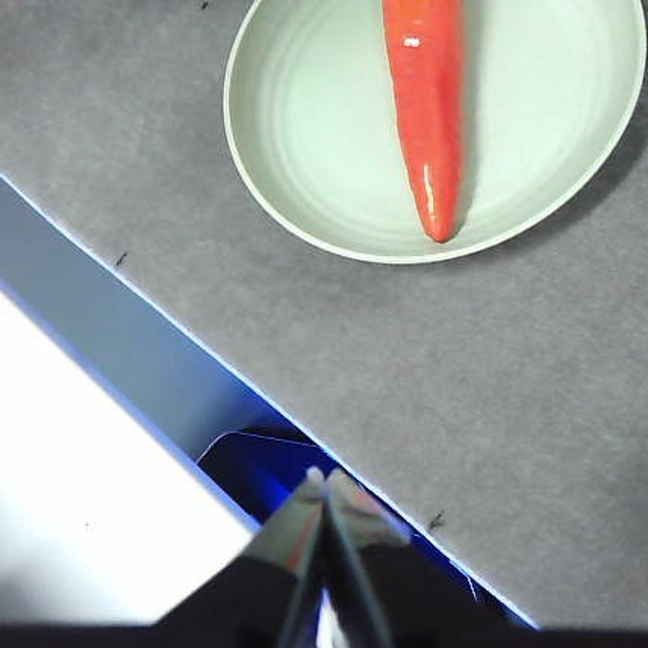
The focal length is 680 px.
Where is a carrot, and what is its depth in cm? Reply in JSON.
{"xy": [424, 29], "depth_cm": 31.6}
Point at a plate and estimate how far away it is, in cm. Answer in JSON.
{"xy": [554, 67], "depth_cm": 32.9}
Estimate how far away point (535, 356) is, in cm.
30.6
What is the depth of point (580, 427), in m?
0.294
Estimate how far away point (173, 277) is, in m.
0.366
